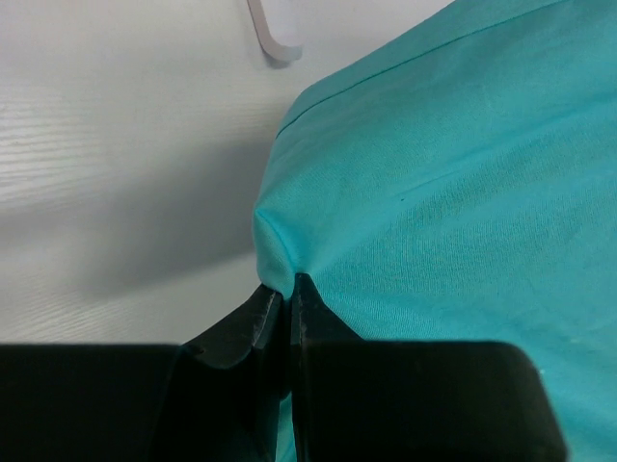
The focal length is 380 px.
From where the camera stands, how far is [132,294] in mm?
284

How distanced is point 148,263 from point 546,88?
27.5cm

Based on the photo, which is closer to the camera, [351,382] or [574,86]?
[351,382]

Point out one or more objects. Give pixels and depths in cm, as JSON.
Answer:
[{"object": "trousers", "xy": [453, 172], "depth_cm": 17.5}]

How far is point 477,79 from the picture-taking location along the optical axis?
166 millimetres

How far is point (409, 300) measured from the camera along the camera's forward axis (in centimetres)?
18.1

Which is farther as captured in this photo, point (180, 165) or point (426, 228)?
point (180, 165)

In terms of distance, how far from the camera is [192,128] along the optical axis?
30.4 cm

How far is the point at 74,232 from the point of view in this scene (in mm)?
256

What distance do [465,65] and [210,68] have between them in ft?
0.709

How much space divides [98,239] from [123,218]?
0.074 ft

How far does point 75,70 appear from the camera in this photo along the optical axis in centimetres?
24.9

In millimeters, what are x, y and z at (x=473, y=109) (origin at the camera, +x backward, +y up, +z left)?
(-167, 57, -76)

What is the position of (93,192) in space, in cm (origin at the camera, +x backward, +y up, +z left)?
(-26.1, 3.1, 14.8)

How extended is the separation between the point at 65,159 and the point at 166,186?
0.229ft

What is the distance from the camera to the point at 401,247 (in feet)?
0.574

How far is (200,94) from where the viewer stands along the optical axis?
30.6 cm

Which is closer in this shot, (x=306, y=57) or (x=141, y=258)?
(x=141, y=258)
